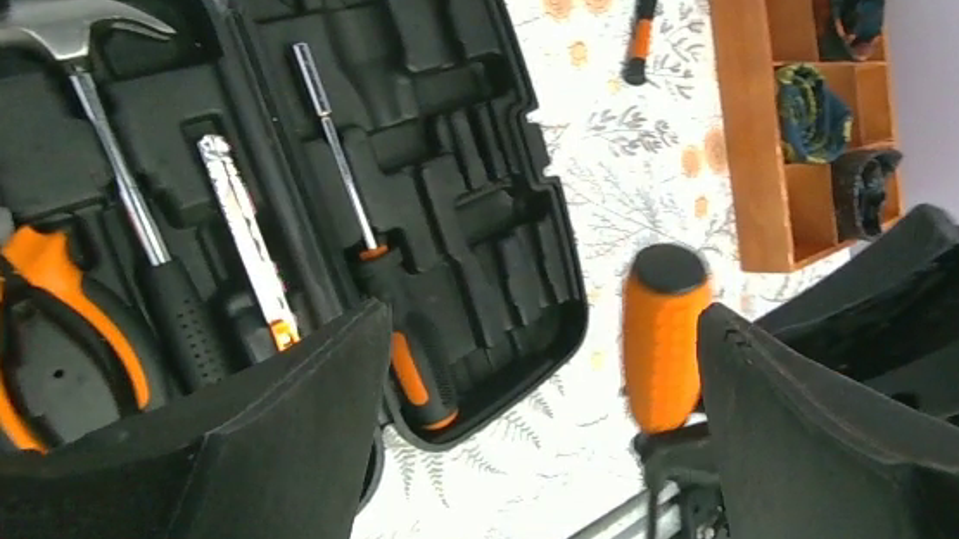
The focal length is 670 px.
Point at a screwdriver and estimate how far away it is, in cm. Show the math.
Pixel: (424, 382)
Opposite edges: (293, 46), (443, 427)
Apparent size = sqrt((443 - 293)^2 + (427 - 46)^2) = 409 px
Actual size ≈ 19.6 cm
Depth = focal length * actual size / apparent size = 670 * 19.6 / 409 = 32.1 cm
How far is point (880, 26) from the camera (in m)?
0.63
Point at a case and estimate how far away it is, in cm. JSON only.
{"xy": [398, 7], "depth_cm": 33.4}
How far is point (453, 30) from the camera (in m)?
0.36
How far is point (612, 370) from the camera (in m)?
0.48
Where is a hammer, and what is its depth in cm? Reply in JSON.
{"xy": [56, 25], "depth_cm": 23.8}
